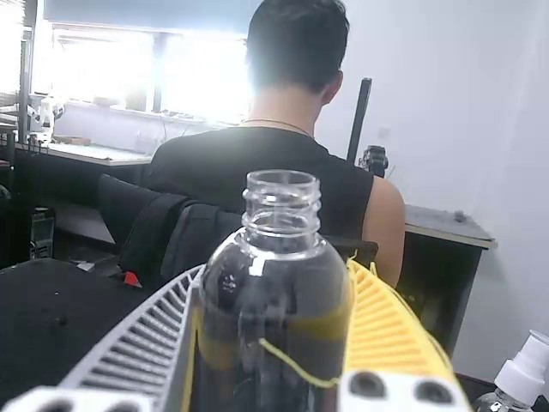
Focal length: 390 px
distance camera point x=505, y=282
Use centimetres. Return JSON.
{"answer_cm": 165.9}
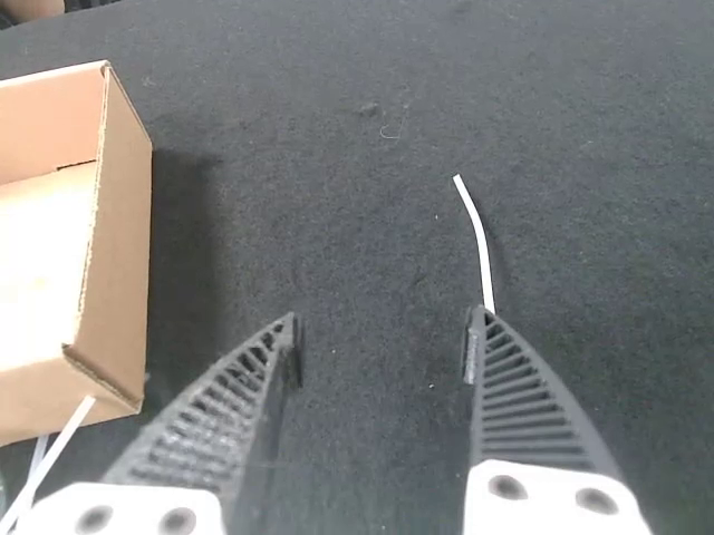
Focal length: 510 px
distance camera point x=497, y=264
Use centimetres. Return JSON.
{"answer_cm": 21.5}
